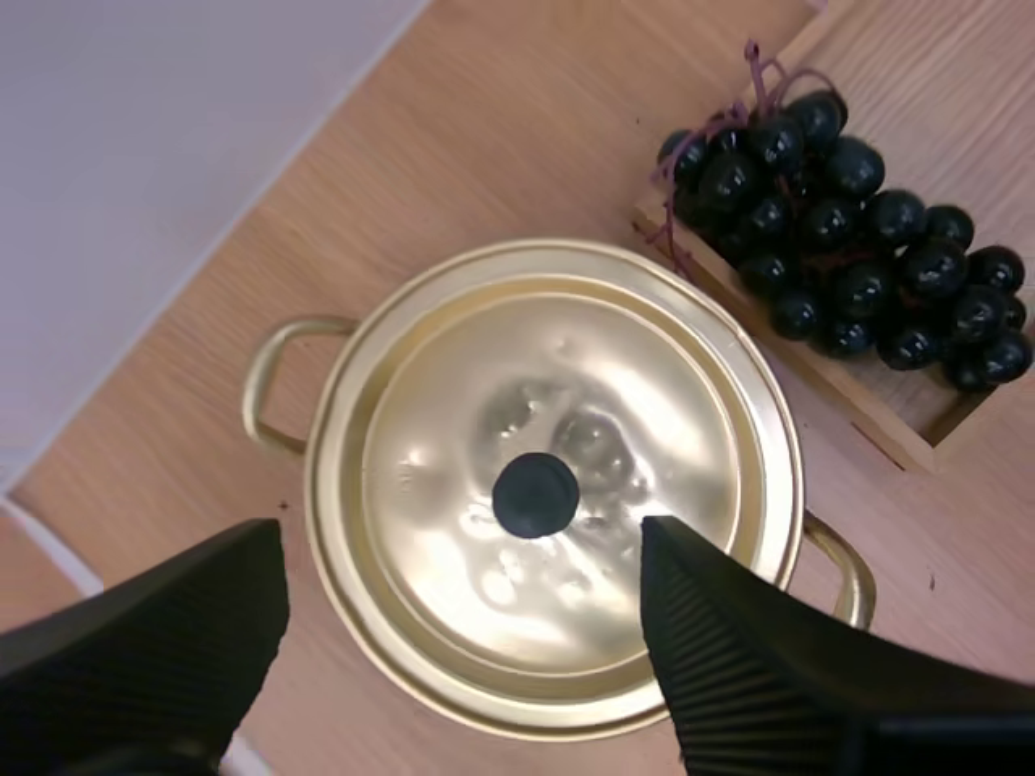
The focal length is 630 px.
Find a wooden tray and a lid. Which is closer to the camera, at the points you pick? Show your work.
Wooden tray: pixel (950, 130), depth ~ 25.9 cm
Lid: pixel (566, 351), depth ~ 21.7 cm
Compare the depths: 21.7 < 25.9
Answer: lid
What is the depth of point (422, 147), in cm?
30.1
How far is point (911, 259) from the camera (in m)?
0.22
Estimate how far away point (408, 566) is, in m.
0.23
